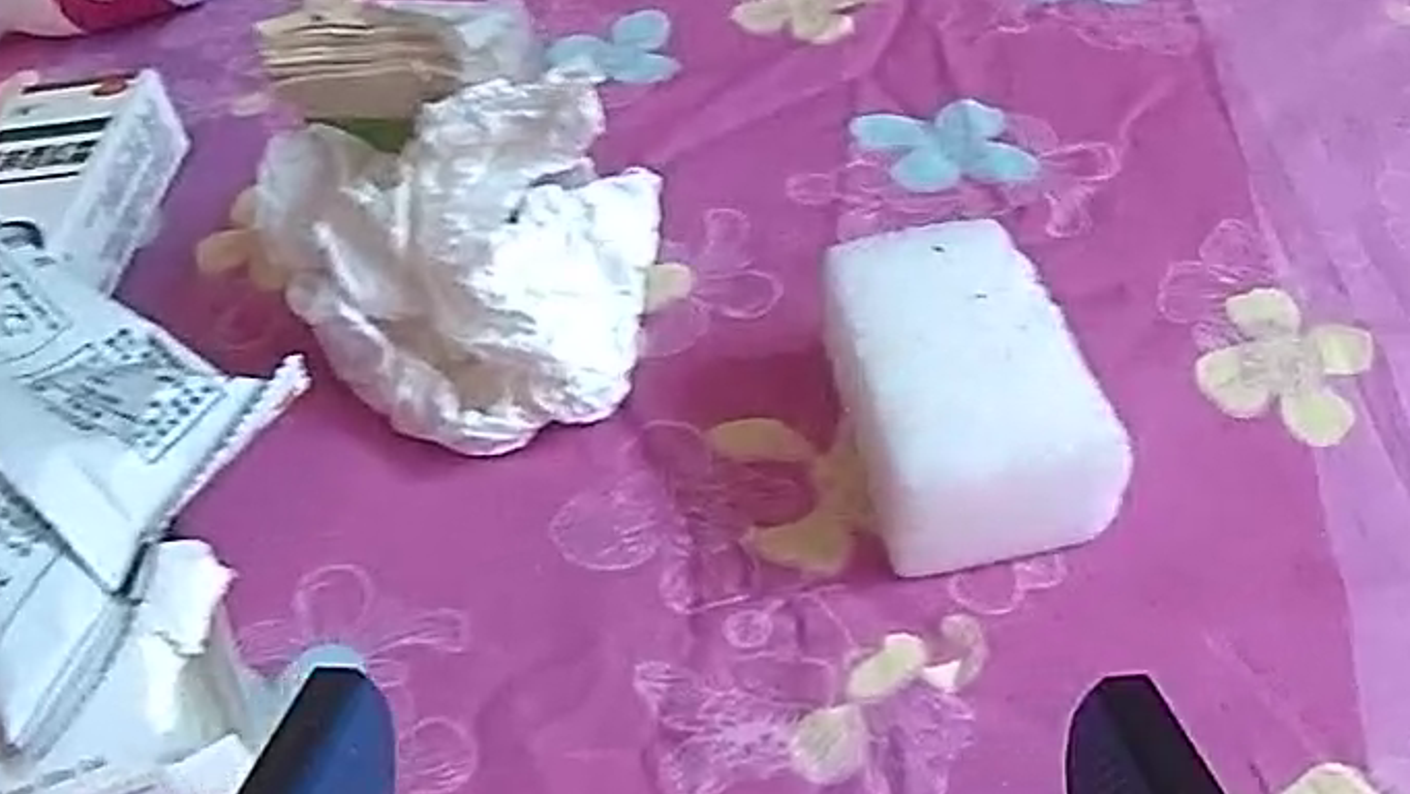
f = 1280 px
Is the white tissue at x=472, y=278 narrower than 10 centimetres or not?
yes

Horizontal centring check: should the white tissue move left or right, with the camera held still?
right

